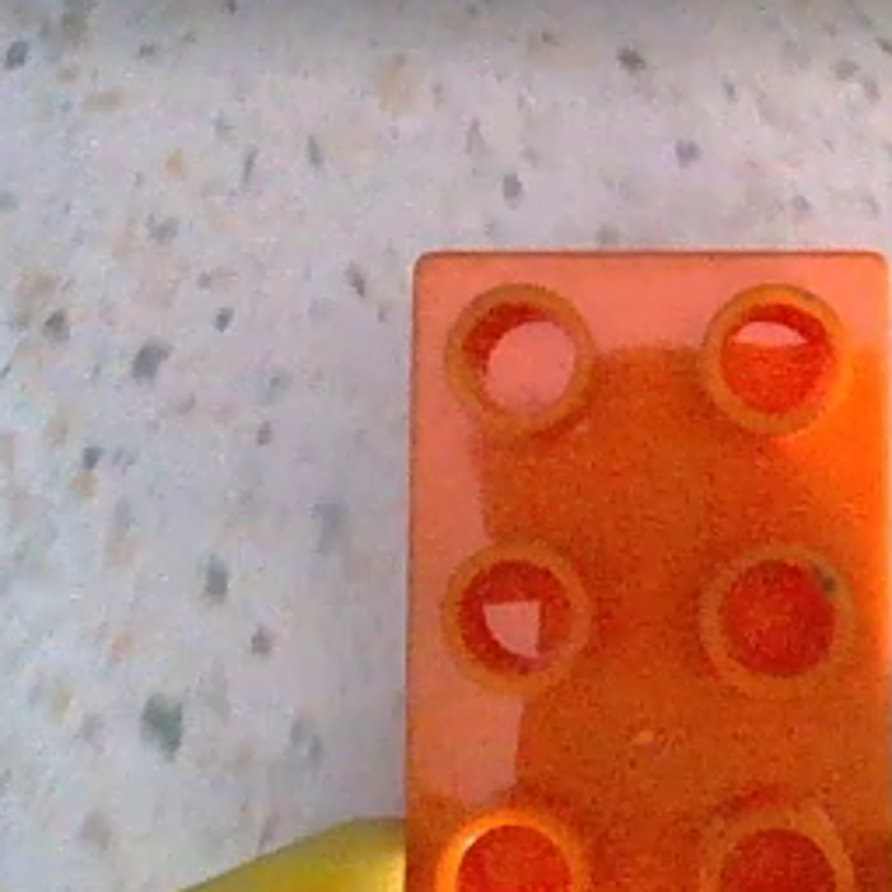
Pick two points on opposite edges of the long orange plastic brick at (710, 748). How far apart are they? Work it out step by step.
Physical size ≈ 3.1 cm
Edges: (407, 748), (890, 748)
Apparent size = 890 - 407 = 483 px
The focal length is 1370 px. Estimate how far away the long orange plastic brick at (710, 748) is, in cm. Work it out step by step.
Distance = focal length * physical size / apparent size = 1370 * 3.1 / 483 = 8.8 cm
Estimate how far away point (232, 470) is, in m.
0.108
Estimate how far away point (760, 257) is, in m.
0.091
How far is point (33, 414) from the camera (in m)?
0.109
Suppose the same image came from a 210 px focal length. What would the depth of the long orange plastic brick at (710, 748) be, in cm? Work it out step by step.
Distance = focal length * physical size / apparent size = 210 * 3.1 / 483 = 1.3 cm
